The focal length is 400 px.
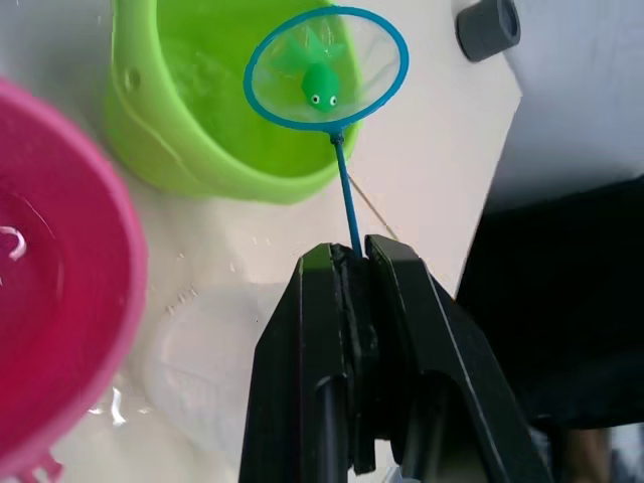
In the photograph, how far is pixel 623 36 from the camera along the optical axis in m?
0.531

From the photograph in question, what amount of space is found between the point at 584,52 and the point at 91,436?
0.718m

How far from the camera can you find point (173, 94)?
135 mm

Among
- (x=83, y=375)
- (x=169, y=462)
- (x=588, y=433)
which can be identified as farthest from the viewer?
(x=588, y=433)

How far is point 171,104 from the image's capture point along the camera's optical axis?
0.135 m

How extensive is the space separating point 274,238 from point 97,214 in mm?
127

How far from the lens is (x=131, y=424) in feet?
0.570

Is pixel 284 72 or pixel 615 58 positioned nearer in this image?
pixel 284 72

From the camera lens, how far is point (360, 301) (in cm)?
7.1

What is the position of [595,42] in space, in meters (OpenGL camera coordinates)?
(0.387, 0.276, -0.550)

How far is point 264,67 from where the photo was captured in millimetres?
164

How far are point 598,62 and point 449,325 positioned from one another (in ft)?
2.266

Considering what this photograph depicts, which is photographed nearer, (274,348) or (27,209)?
(274,348)

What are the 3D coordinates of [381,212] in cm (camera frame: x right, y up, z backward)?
(5.1, 2.1, -33.7)

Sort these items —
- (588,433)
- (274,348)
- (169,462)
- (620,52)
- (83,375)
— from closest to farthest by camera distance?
(274,348) < (83,375) < (169,462) < (620,52) < (588,433)

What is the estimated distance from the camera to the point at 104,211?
0.441 feet

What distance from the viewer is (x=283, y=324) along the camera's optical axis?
0.066m

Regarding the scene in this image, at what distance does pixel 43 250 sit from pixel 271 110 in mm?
107

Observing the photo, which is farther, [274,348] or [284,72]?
[284,72]

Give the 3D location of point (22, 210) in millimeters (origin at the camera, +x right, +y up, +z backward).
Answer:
(-116, 11, -151)

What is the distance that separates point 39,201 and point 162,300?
0.071 meters

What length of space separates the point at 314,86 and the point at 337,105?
0.041 ft

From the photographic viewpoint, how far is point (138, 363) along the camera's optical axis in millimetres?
178
